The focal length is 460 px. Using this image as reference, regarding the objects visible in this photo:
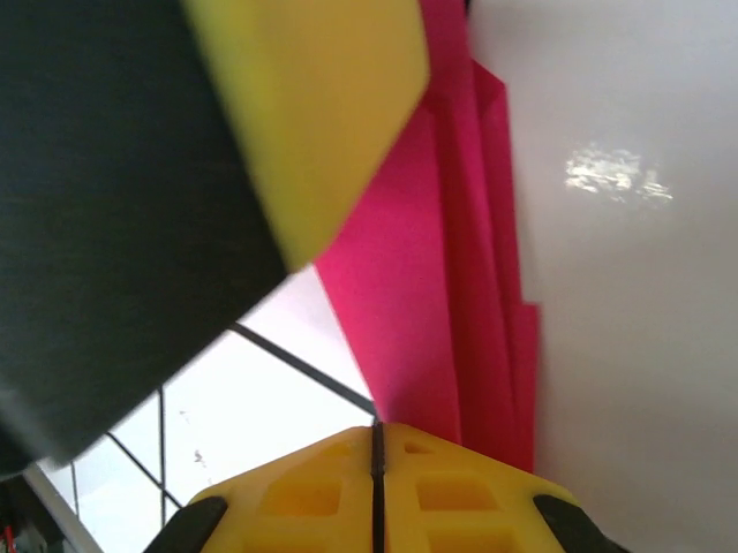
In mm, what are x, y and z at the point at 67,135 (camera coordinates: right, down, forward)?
(-24, -11, 35)

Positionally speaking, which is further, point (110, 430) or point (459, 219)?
point (459, 219)

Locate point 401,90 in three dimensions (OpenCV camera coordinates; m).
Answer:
(0.004, -0.025, 0.059)

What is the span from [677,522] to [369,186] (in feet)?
0.261

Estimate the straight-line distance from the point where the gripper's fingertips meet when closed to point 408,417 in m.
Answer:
0.009

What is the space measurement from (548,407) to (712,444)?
0.025 meters

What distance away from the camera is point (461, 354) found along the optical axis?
8.6 cm

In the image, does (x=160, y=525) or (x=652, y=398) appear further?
(x=160, y=525)

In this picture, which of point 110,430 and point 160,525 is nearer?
point 110,430

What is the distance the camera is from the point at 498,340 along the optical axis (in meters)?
0.082

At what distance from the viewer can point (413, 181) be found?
8.2 cm

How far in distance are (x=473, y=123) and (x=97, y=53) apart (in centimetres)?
6.0

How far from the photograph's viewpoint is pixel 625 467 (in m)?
0.080

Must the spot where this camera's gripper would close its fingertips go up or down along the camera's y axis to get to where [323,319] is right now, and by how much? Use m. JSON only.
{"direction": "up", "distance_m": 0.025}

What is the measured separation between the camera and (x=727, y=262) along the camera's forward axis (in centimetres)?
6.5

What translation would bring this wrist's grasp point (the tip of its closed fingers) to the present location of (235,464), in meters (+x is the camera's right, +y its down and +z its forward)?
(-0.049, 0.030, 0.066)

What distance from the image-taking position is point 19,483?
0.341 metres

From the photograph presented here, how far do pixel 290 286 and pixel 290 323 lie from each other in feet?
0.035

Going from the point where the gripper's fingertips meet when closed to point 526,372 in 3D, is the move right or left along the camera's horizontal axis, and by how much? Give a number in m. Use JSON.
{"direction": "right", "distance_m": 0.027}

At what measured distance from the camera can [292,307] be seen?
0.124 meters

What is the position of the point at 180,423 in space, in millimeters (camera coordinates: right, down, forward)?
(-74, 56, 178)

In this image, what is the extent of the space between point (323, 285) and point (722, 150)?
0.242 ft

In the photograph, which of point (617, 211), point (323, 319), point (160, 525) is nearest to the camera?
point (617, 211)

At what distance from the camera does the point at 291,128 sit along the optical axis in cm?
4.2

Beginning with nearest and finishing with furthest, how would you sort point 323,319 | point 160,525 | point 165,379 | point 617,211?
point 165,379 → point 617,211 → point 323,319 → point 160,525

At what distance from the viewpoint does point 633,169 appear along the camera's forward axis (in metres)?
0.070

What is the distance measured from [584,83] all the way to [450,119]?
0.85 inches
